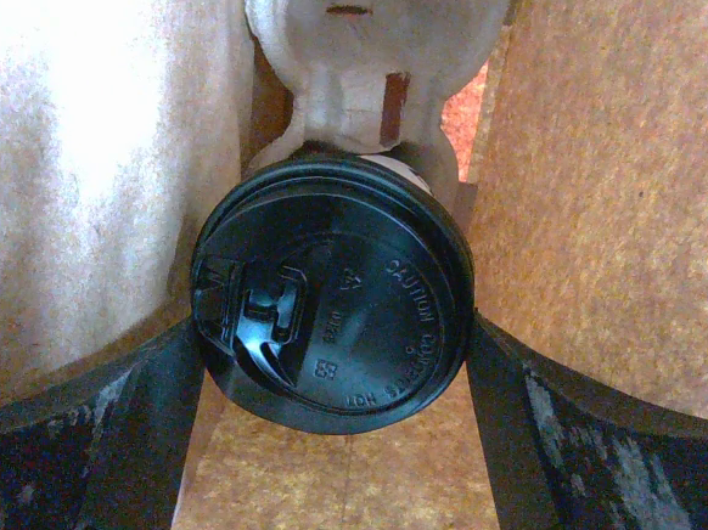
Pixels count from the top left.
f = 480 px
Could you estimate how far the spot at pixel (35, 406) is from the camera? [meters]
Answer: approx. 0.075 m
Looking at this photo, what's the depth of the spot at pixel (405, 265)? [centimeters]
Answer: approx. 11.7 cm
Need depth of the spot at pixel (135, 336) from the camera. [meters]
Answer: approx. 0.127 m
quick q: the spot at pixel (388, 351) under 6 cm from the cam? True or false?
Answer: false
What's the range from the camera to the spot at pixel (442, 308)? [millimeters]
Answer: approx. 119 mm
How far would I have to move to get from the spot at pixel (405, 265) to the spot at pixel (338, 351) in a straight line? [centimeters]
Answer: approx. 2.8 cm
